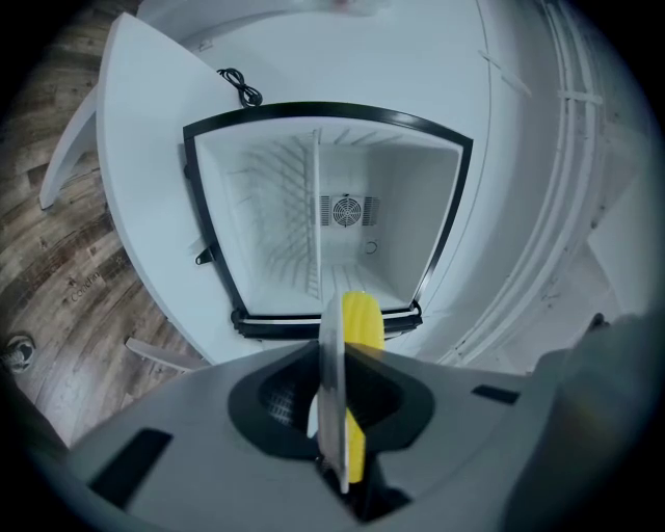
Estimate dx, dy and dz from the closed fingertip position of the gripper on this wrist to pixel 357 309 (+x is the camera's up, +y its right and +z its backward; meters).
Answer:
(0.012, 0.017, -0.035)

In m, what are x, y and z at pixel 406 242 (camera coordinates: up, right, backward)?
(0.060, 0.189, -0.371)

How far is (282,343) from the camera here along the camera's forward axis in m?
0.361

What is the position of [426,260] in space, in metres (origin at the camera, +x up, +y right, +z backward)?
(0.013, 0.202, -0.305)

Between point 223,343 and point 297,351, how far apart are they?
32.1cm

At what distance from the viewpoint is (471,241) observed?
109.6 cm

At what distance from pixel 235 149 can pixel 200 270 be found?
241 mm

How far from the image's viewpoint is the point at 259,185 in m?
0.363

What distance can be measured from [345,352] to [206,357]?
0.320 metres

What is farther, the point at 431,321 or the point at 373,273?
the point at 431,321

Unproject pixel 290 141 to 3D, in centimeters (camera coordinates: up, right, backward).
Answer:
(24.5, -8.2, -25.5)

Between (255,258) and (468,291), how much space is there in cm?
212.4

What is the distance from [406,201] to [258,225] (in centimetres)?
39.1

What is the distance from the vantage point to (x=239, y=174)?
0.274m

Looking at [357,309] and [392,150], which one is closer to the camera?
[357,309]

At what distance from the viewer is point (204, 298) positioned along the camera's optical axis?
0.244m

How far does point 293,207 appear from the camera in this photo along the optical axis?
41.1 centimetres

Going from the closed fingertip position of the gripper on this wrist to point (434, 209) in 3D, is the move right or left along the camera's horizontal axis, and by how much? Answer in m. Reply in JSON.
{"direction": "right", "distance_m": 0.192}

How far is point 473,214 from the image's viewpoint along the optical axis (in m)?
0.949

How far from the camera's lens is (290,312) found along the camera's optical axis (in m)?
0.359

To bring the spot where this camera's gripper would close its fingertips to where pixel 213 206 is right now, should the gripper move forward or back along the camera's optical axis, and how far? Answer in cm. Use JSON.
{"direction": "forward", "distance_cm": 9.9}

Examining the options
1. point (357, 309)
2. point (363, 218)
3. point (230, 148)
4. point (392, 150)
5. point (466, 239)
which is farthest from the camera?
point (466, 239)

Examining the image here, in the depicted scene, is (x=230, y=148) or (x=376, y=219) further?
(x=376, y=219)

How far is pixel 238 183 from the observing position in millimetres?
276

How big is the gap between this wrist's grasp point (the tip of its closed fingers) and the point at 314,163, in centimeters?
24.4

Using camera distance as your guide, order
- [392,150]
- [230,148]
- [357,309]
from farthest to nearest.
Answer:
[392,150]
[230,148]
[357,309]

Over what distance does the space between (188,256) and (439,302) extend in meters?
2.001
